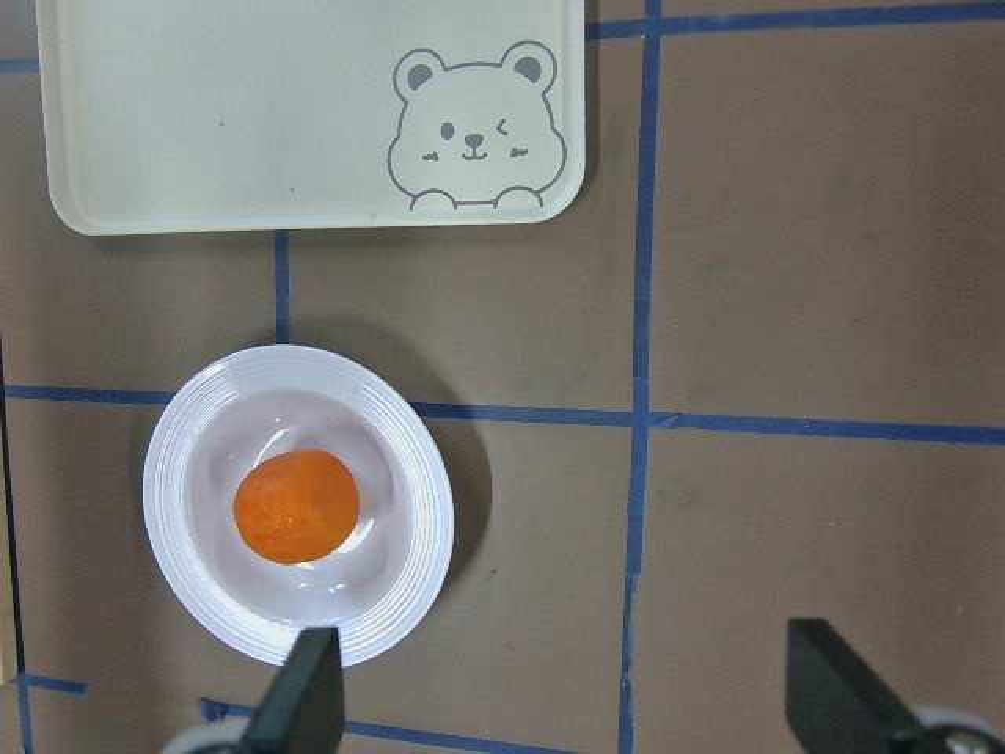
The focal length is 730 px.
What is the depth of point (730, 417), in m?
0.45
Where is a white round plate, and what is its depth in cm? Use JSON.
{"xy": [267, 401], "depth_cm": 48.7}
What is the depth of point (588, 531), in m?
0.47
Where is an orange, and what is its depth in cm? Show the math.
Location: (299, 498)
Edge pixels: (237, 527), (355, 488)
Span in the image = √((355 - 237)² + (527 - 488)²) = 124 px
True span ≈ 7.5 cm
Distance = focal length · true span / span in the image = 730 · 7.5 / 124 = 44.2 cm
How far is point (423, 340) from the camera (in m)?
0.48
